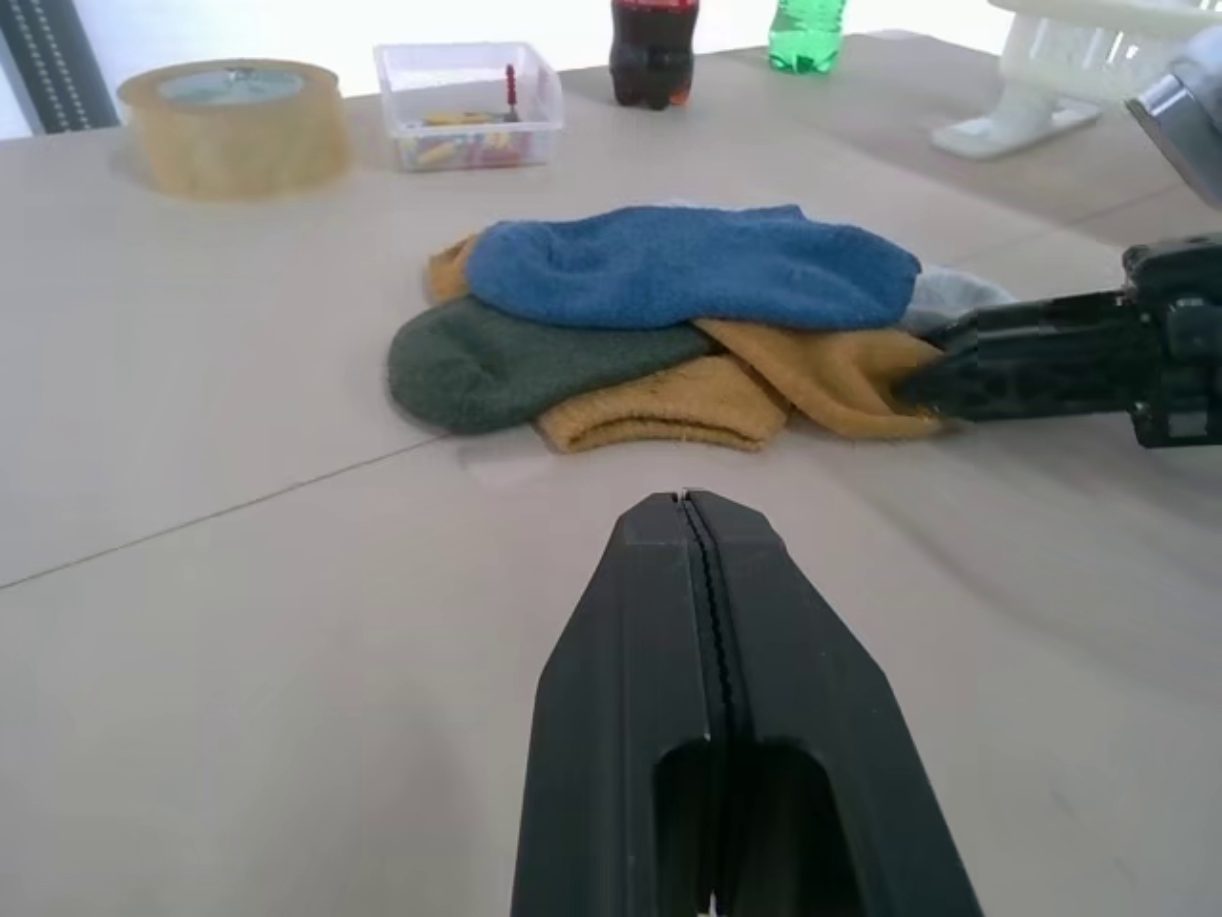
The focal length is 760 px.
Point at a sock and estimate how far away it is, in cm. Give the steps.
Location: (711, 400)
Edges: (562, 404), (781, 402)
Apparent span = √((781 - 562)² + (404 - 402)²) = 219 px
Physical span ≈ 7.7 cm
Distance from the camera = focal length · physical span / apparent span = 760 · 7.7 / 219 = 26.7 cm
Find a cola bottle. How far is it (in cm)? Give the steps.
Location: (652, 48)
Edges: (612, 51), (692, 56)
Apparent span = √((692 - 612)² + (56 - 51)²) = 80 px
Physical span ≈ 5.7 cm
Distance from the camera = focal length · physical span / apparent span = 760 · 5.7 / 80 = 54.1 cm
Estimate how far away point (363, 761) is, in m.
0.167
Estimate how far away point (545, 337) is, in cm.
27.4
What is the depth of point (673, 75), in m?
0.538
